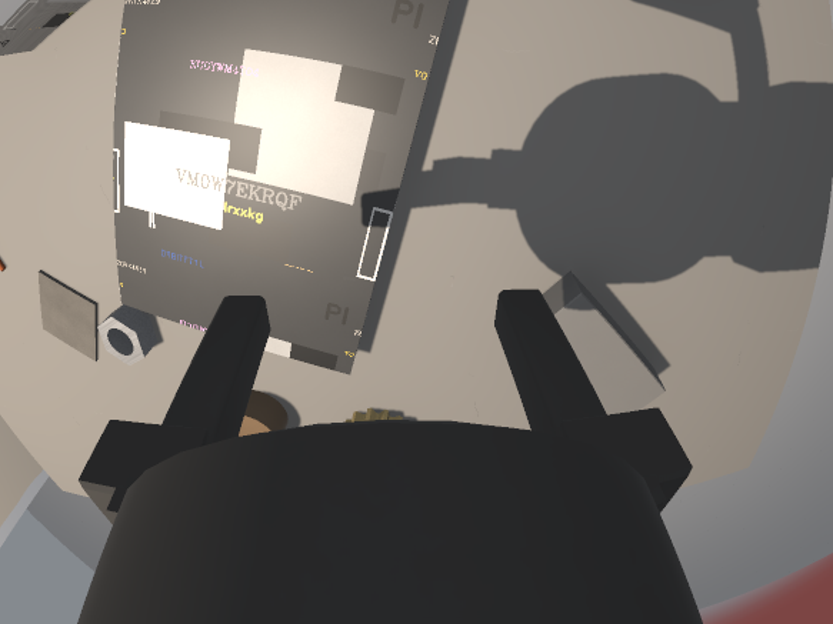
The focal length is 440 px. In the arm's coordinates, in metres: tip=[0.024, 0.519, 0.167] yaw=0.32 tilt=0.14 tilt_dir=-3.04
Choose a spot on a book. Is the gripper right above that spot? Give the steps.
Book: pixel (270, 124)
Where the gripper would land: (403, 214)
Offset right in the picture ~ -0.051 m
Offset up in the picture ~ 0.044 m
Picture right, in the arm's axes = (cos(yaw), sin(yaw)) = (cos(0.32), sin(0.32)) = (0.949, 0.315)
Picture up, in the arm's axes = (-sin(yaw), cos(yaw)) = (-0.315, 0.949)
Move = offset right * picture right + offset up * picture up = -0.051 * (0.949, 0.315) + 0.044 * (-0.315, 0.949) = (-0.062, 0.026) m
Target = tip + move = (0.024, 0.519) + (-0.062, 0.026) = (-0.038, 0.545) m
Distance to move = sqrt((-0.062)**2 + 0.026**2) = 0.067 m
Lined up (within 0.02 m)? 0.067 >= 0.02, so no
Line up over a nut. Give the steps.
Nut: pixel (136, 330)
Where the gripper would land: (403, 214)
Offset right in the picture ~ -0.153 m
Offset up in the picture ~ -0.065 m
Picture right, in the arm's axes = (cos(yaw), sin(yaw)) = (cos(0.32), sin(0.32)) = (0.949, 0.315)
Picture up, in the arm's axes = (-sin(yaw), cos(yaw)) = (-0.315, 0.949)
Move = offset right * picture right + offset up * picture up = -0.153 * (0.949, 0.315) + (-0.065) * (-0.315, 0.949) = (-0.125, -0.110) m
Target = tip + move = (0.024, 0.519) + (-0.125, -0.110) = (-0.101, 0.409) m
Distance to move = sqrt((-0.125)**2 + (-0.110)**2) = 0.167 m
Already lined up (within 0.02 m)? 0.167 >= 0.02, so no
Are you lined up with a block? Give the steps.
Block: pixel (603, 349)
Where the gripper would land: (403, 214)
Offset right in the picture ~ 0.097 m
Offset up in the picture ~ -0.054 m
Picture right, in the arm's axes = (cos(yaw), sin(yaw)) = (cos(0.32), sin(0.32)) = (0.949, 0.315)
Picture up, in the arm's axes = (-sin(yaw), cos(yaw)) = (-0.315, 0.949)
Move = offset right * picture right + offset up * picture up = 0.097 * (0.949, 0.315) + (-0.054) * (-0.315, 0.949) = (0.109, -0.021) m
Target = tip + move = (0.024, 0.519) + (0.109, -0.021) = (0.133, 0.498) m
Distance to move = sqrt(0.109**2 + (-0.021)**2) = 0.111 m
Lined up (within 0.02 m)? 0.111 >= 0.02, so no
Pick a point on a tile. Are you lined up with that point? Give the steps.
Tile: pixel (69, 314)
Where the gripper would land: (403, 214)
Offset right in the picture ~ -0.227 m
Offset up in the picture ~ -0.069 m
Picture right, in the arm's axes = (cos(yaw), sin(yaw)) = (cos(0.32), sin(0.32)) = (0.949, 0.315)
Picture up, in the arm's axes = (-sin(yaw), cos(yaw)) = (-0.315, 0.949)
Move = offset right * picture right + offset up * picture up = -0.227 * (0.949, 0.315) + (-0.069) * (-0.315, 0.949) = (-0.194, -0.137) m
Target = tip + move = (0.024, 0.519) + (-0.194, -0.137) = (-0.170, 0.382) m
Distance to move = sqrt((-0.194)**2 + (-0.137)**2) = 0.237 m
Lined up (within 0.02 m)? 0.237 >= 0.02, so no
